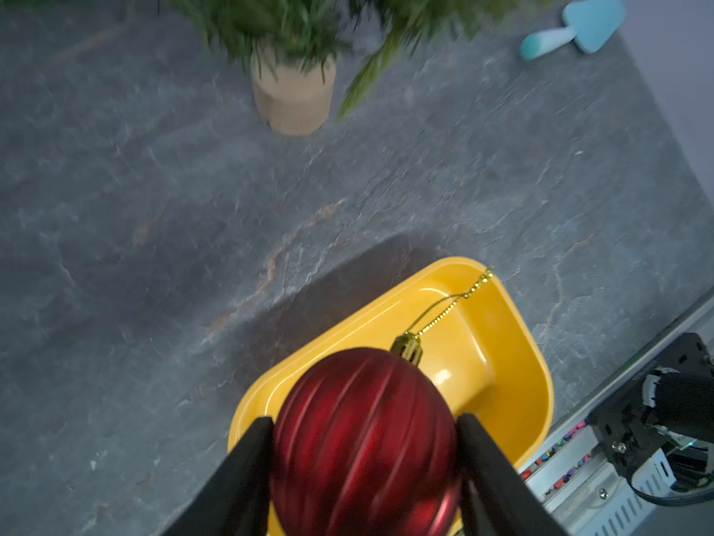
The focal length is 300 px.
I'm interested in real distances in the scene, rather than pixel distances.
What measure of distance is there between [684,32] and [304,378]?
67.7cm

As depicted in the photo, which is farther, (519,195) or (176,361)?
(519,195)

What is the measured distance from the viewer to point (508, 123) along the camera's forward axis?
1.237 ft

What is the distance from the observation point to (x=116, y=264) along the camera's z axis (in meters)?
0.256

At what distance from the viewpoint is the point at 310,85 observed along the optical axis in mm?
265

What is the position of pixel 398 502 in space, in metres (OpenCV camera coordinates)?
(0.009, 0.046, 0.064)

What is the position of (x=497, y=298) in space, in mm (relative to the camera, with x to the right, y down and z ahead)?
(125, 25, 267)

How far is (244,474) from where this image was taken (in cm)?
6.4

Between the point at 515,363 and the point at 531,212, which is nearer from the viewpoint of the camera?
the point at 515,363

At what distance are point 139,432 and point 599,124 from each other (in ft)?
2.041

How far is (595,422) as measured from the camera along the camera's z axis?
13.10 inches

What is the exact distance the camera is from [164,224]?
10.58 inches

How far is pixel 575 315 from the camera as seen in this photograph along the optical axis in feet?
1.169

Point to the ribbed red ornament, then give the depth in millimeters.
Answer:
[364, 440], 68 millimeters

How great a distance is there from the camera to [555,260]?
0.362 m

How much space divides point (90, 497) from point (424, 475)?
294 mm

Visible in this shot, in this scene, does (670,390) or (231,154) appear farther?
(670,390)

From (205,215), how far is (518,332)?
0.299 metres
